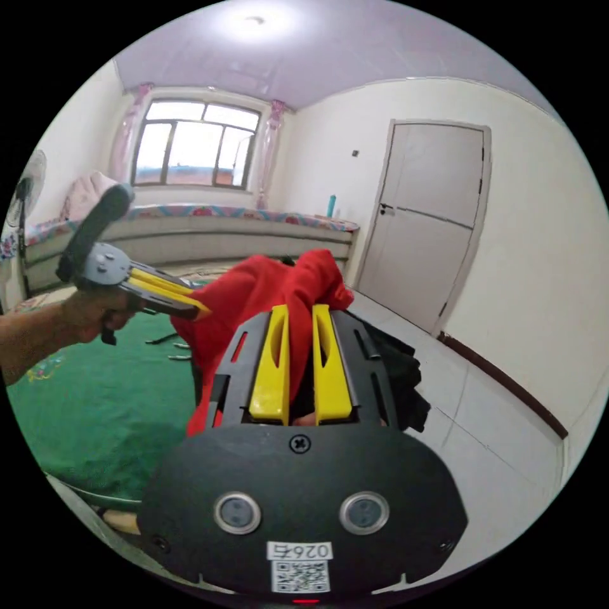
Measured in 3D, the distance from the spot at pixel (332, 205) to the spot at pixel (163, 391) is 2.69 meters.
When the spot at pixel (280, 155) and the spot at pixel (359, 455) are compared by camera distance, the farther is the spot at pixel (280, 155).
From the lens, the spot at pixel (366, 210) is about 2.08 meters away.
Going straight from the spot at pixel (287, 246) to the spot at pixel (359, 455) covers 1.99 meters.
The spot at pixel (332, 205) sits 2.29 meters from the camera.
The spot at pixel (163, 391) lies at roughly 0.33 meters from the camera.
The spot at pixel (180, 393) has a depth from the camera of 0.34 meters.
